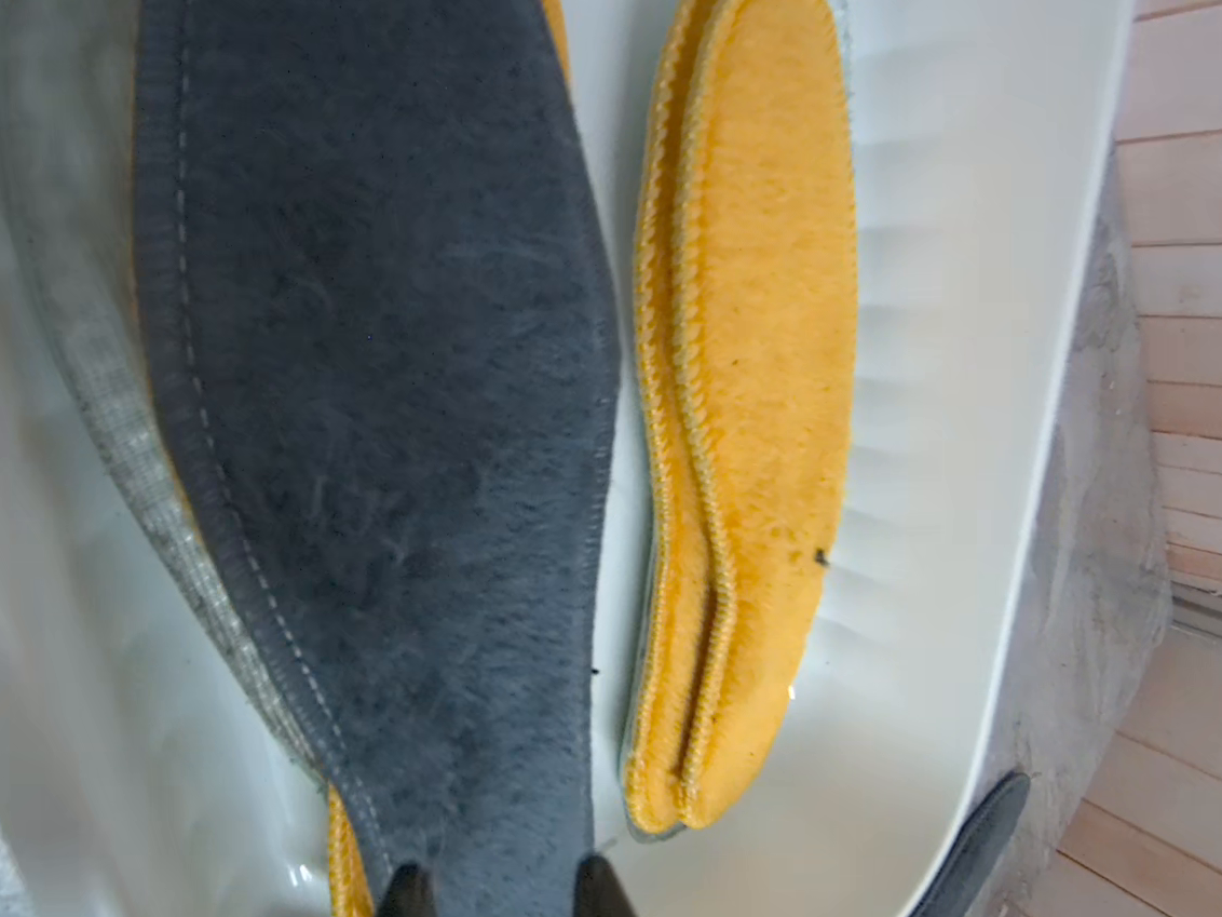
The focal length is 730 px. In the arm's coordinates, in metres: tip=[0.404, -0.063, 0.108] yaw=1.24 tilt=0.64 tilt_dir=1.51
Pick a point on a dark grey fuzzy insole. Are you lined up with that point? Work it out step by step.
Dark grey fuzzy insole: at (366, 226)
Spot straight below the gripper: (378, 736)
Offset right in the picture ≈ 0.005 m
Offset up in the picture ≈ 0.079 m
Picture right, in the arm's axes = (cos(yaw), sin(yaw)) = (cos(1.24), sin(1.24)) = (0.325, 0.946)
Picture up, in the arm's axes = (-sin(yaw), cos(yaw)) = (-0.946, 0.325)
Move = offset right × picture right + offset up × picture up = 0.005 × (0.325, 0.946) + 0.079 × (-0.946, 0.325) = (-0.073, 0.030) m
Target = tip + move = (0.404, -0.063) + (-0.073, 0.030) = (0.331, -0.033) m
Length of the move = √((-0.073)² + 0.030²) = 0.079 m
Lined up (within 0.02 m)? 0.079 ≥ 0.02, so no
